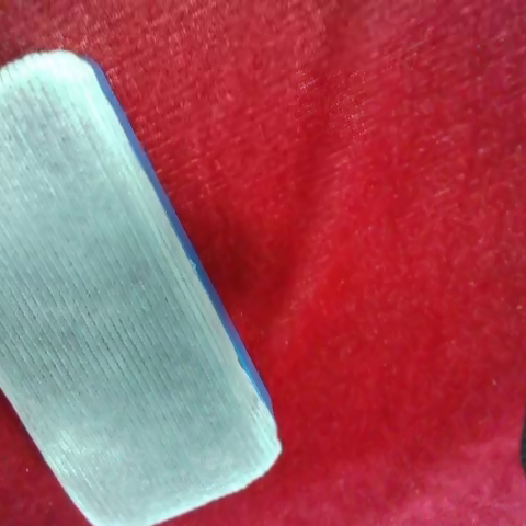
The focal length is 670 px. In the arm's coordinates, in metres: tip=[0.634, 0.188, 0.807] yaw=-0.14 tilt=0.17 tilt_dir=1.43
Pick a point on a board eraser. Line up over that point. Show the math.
Board eraser: at (20, 192)
Spot straight below the gripper: (242, 331)
Gap right in the image ≈ -0.047 m
Gap up in the image ≈ 0.038 m
Image right, in the arm's axes = (cos(yaw), sin(yaw)) = (cos(-0.14), sin(-0.14)) = (0.990, -0.140)
Image up, in the arm's axes = (-sin(yaw), cos(yaw)) = (0.140, 0.990)
Move = gap right · image right + gap up · image up = -0.047 · (0.990, -0.140) + 0.038 · (0.140, 0.990) = (-0.041, 0.044) m
New position = tip + move = (0.634, 0.188) + (-0.041, 0.044) = (0.593, 0.232) m
Distance to move = √((-0.041)² + 0.044²) = 0.060 m
Lined up to begin with (within 0.02 m)? 0.060 ≥ 0.02, so no
